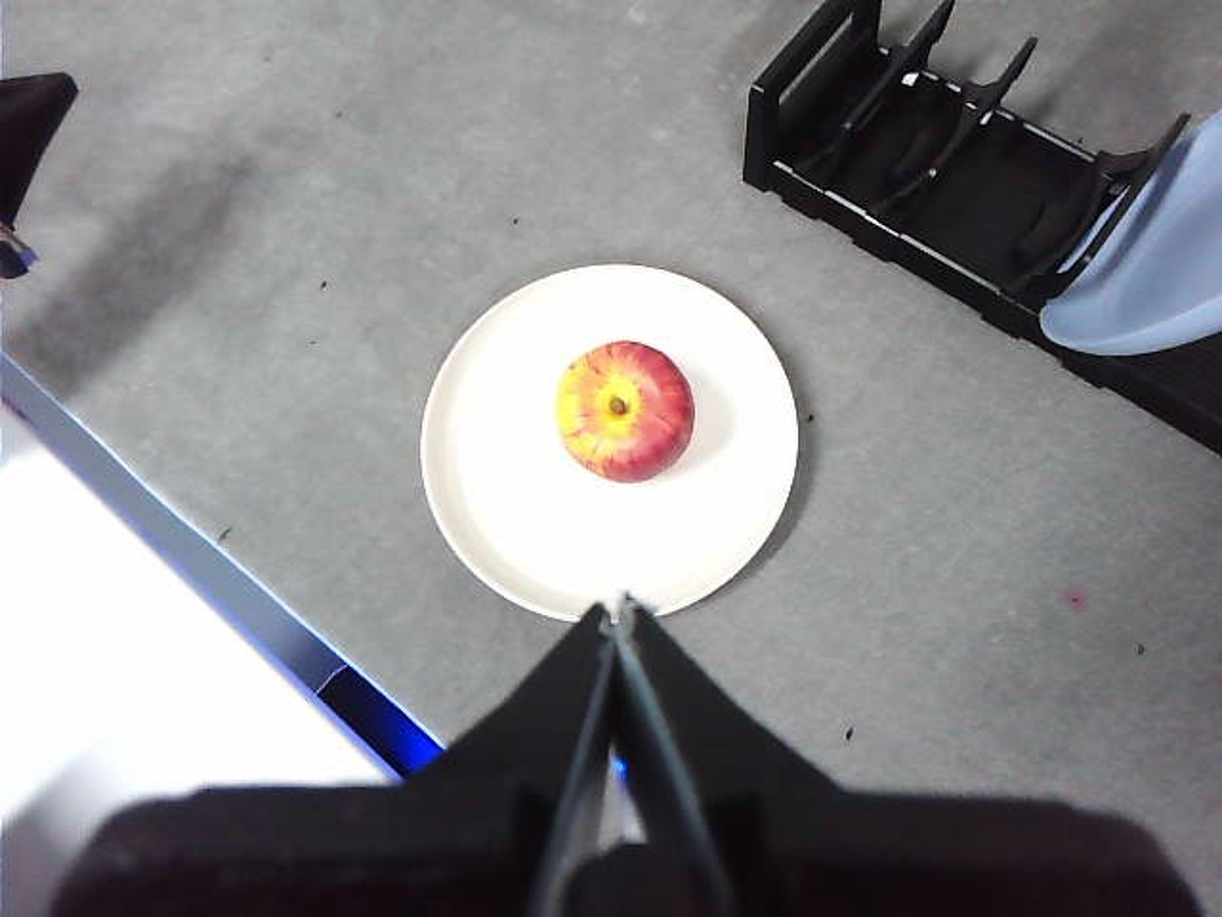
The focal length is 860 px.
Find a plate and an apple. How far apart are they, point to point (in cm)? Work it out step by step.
Plate: pixel (562, 539), depth ≈ 45.4 cm
Apple: pixel (625, 409), depth ≈ 42.2 cm
Gap in the image plane ≈ 7.5 cm
Depth gap = 45.4 - 42.2 = 3.2 cm
Straight-line distance = sqrt(gap in the image plane^2 + depth gap^2) = sqrt(7.5^2 + 3.2^2) = 8.2 cm
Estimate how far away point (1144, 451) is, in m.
0.453
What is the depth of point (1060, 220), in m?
0.474
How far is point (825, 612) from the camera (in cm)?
44.2
